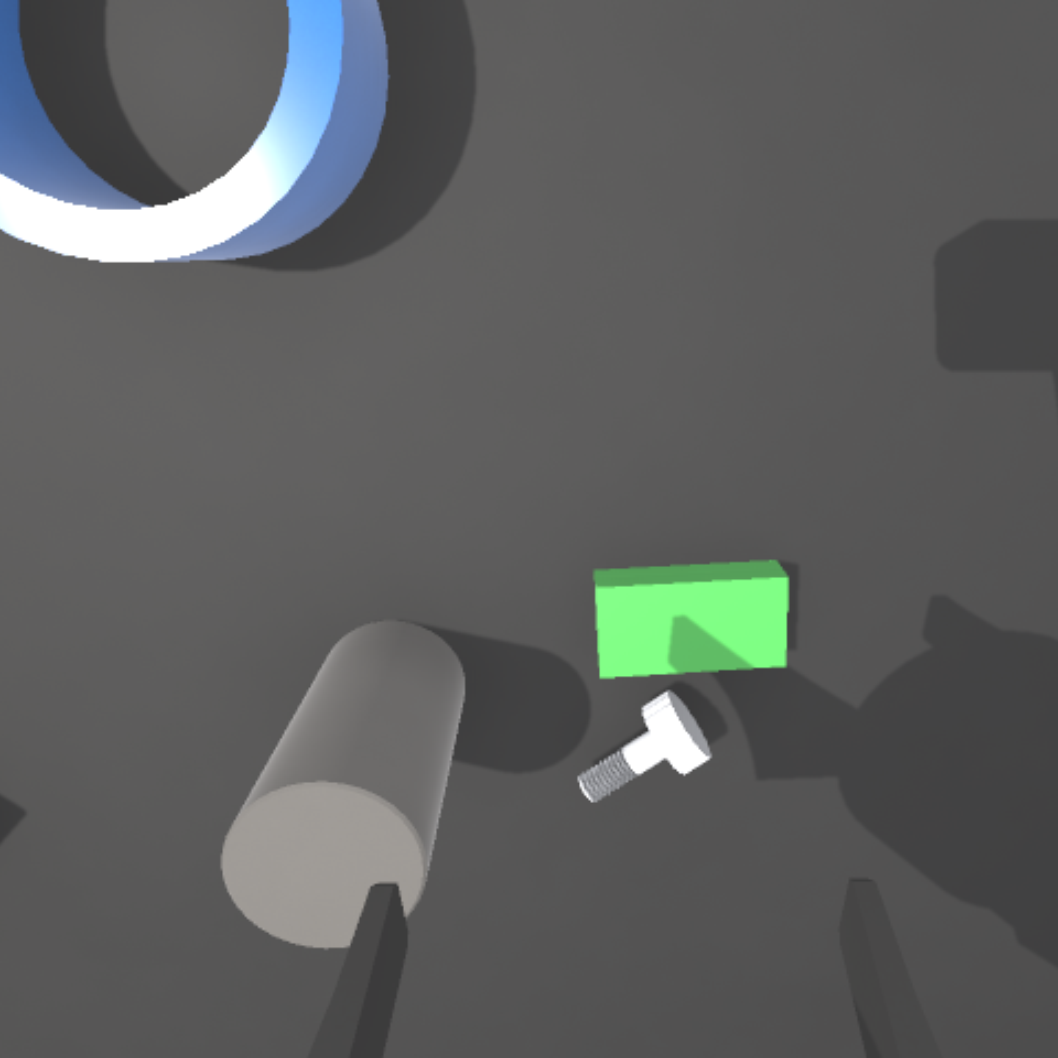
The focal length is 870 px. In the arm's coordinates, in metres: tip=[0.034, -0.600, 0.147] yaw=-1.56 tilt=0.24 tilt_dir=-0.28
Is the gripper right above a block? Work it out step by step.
Block: pixel (691, 618)
Where the gripper would land: (590, 576)
Error right in the picture ≈ 0.029 m
Error up in the picture ≈ -0.008 m
Picture right, in the arm's axes = (cos(yaw), sin(yaw)) = (cos(-1.56), sin(-1.56)) = (0.011, -1.000)
Picture up, in the arm's axes = (-sin(yaw), cos(yaw)) = (1.000, 0.011)
Move = error right · picture right + error up · picture up = 0.029 · (0.011, -1.000) + (-0.008) · (1.000, 0.011) = (-0.008, -0.029) m
New position = tip + move = (0.034, -0.600) + (-0.008, -0.029) = (0.026, -0.629) m
Distance to move = √((-0.008)² + (-0.029)²) = 0.030 m
Lined up (within 0.02 m)? 0.030 ≥ 0.02, so no
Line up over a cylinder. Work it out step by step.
Cylinder: pixel (349, 787)
Where the gripper would land: (590, 576)
Error right in the picture ≈ -0.054 m
Error up in the picture ≈ -0.013 m
Picture right, in the arm's axes = (cos(yaw), sin(yaw)) = (cos(-1.56), sin(-1.56)) = (0.011, -1.000)
Picture up, in the arm's axes = (-sin(yaw), cos(yaw)) = (1.000, 0.011)
Move = error right · picture right + error up · picture up = -0.054 · (0.011, -1.000) + (-0.013) · (1.000, 0.011) = (-0.014, 0.054) m
New position = tip + move = (0.034, -0.600) + (-0.014, 0.054) = (0.020, -0.546) m
Distance to move = √((-0.014)² + 0.054²) = 0.056 m
Lined up before the move (within 0.02 m)? 0.056 ≥ 0.02, so no
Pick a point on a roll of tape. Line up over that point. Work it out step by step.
Roll of tape: pixel (38, 184)
Where the gripper would land: (590, 576)
Error right in the picture ≈ -0.115 m
Error up in the picture ≈ 0.107 m
Picture right, in the arm's axes = (cos(yaw), sin(yaw)) = (cos(-1.56), sin(-1.56)) = (0.011, -1.000)
Picture up, in the arm's axes = (-sin(yaw), cos(yaw)) = (1.000, 0.011)
Move = error right · picture right + error up · picture up = -0.115 · (0.011, -1.000) + 0.107 · (1.000, 0.011) = (0.106, 0.116) m
New position = tip + move = (0.034, -0.600) + (0.106, 0.116) = (0.140, -0.484) m
Distance to move = √(0.106² + 0.116²) = 0.157 m
Lined up before the move (within 0.02 m)? 0.157 ≥ 0.02, so no
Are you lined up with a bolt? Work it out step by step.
Bolt: pixel (662, 741)
Where the gripper would land: (590, 576)
Error right in the picture ≈ 0.020 m
Error up in the picture ≈ -0.044 m
Picture right, in the arm's axes = (cos(yaw), sin(yaw)) = (cos(-1.56), sin(-1.56)) = (0.011, -1.000)
Picture up, in the arm's axes = (-sin(yaw), cos(yaw)) = (1.000, 0.011)
Move = error right · picture right + error up · picture up = 0.020 · (0.011, -1.000) + (-0.044) · (1.000, 0.011) = (-0.044, -0.020) m
New position = tip + move = (0.034, -0.600) + (-0.044, -0.020) = (-0.010, -0.620) m
Distance to move = √((-0.044)² + (-0.020)²) = 0.048 m
Lined up (within 0.02 m)? 0.048 ≥ 0.02, so no
